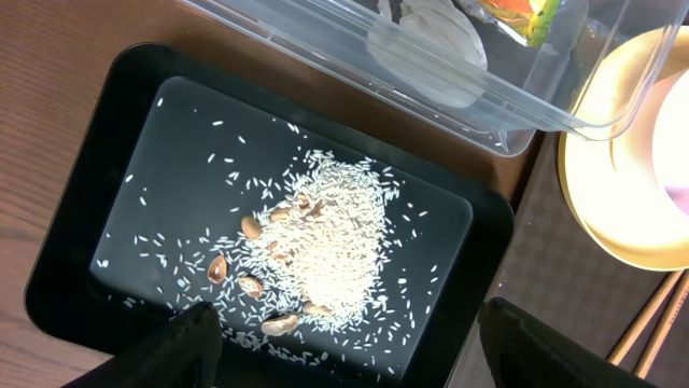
Prompt: In the photo, does the yellow plate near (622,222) appear to the left of the hand?
Response: No

Prompt: In the photo, does the black tray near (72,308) appear to the left of the hand?
Response: Yes

Prompt: From the fingertips, how far forward (along the gripper axis) is the black tray in centimetres?
Response: 10.4 centimeters

